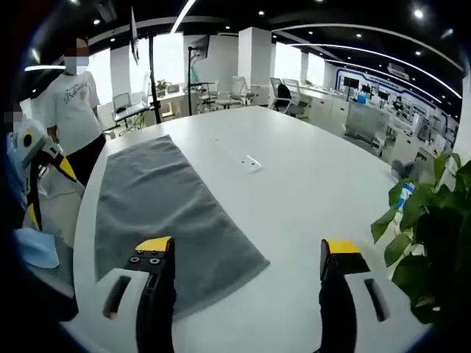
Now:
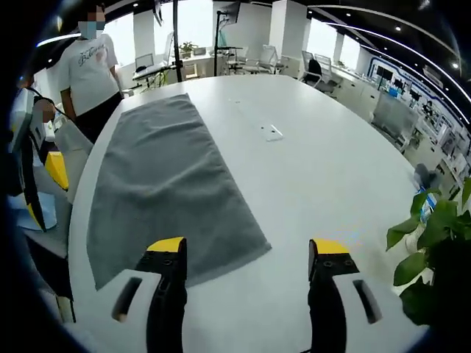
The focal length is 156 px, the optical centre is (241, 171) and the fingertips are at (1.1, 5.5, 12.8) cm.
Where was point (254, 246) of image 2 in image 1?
[254, 264]
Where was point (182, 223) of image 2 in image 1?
[185, 254]
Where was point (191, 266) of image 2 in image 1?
[201, 289]
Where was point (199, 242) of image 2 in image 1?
[204, 268]
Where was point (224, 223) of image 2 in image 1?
[223, 250]
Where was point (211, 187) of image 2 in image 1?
[207, 220]
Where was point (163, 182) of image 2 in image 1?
[161, 221]
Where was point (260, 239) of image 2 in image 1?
[259, 257]
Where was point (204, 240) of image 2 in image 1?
[209, 266]
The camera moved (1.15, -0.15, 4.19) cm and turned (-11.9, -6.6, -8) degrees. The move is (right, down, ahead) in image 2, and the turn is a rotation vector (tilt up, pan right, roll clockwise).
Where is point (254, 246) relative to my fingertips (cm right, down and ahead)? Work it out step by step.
In image 1: (254, 264)
Lens distortion: too large to triangulate
Estimated depth ≈ 21.3 cm
Right of the camera ≈ 1.9 cm
Down from the camera ≈ 11.2 cm
From the fingertips = (right, down, depth) - fingertips = (1.9, 11.2, 21.3) - (1.1, 5.5, 12.8) = (0.8, 5.7, 8.5) cm
Between the fingers? no
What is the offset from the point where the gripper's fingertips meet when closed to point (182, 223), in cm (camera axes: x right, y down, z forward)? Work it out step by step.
In image 1: (185, 254)
Lens distortion: too large to triangulate
Estimated depth ≈ 23.2 cm
Right of the camera ≈ -9.6 cm
Down from the camera ≈ 8.4 cm
From the fingertips = (right, down, depth) - fingertips = (-9.6, 8.4, 23.2) - (1.1, 5.5, 12.8) = (-10.7, 2.9, 10.4) cm
Between the fingers? no
